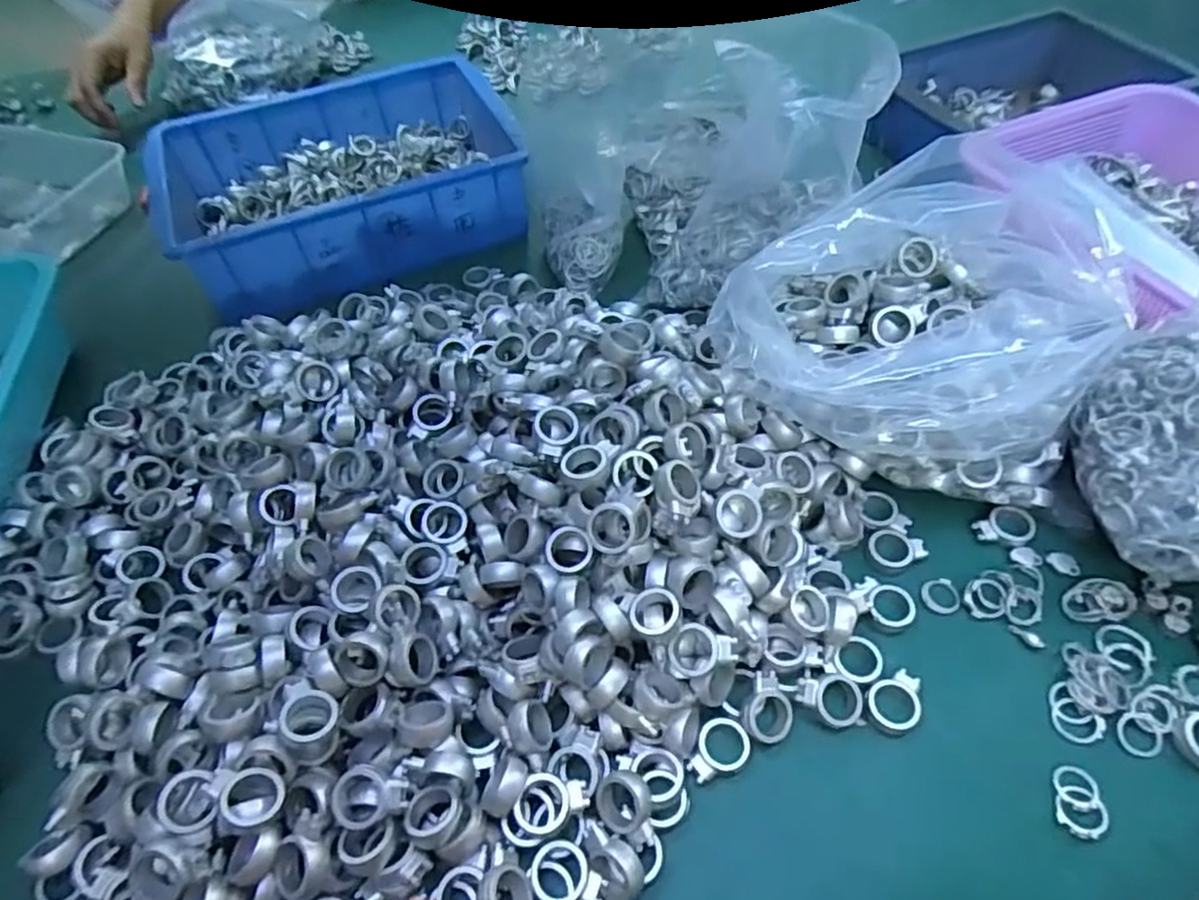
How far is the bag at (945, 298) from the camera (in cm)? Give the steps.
Edges: (721, 287), (1061, 454)
True size ≈ 23.6 cm
Apparent size = √((1061 - 721)² + (454 - 287)²) = 379 px
Focal length ≈ 690 px
Distance from the camera = focal length × true size / apparent size = 690 × 23.6 / 379 = 43.0 cm
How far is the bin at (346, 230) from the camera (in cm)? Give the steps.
Edges: (155, 237), (526, 150)
True size ≈ 33.5 cm
Apparent size = √((526 - 155)² + (237 - 150)²) = 381 px
Distance from the camera = focal length × true size / apparent size = 690 × 33.5 / 381 = 60.7 cm
